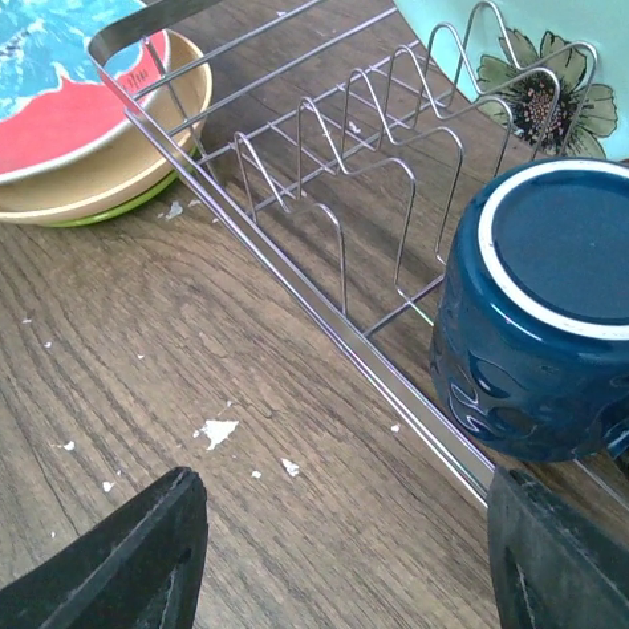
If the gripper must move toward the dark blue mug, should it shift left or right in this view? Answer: Right.
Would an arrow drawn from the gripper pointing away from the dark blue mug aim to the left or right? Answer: Left.
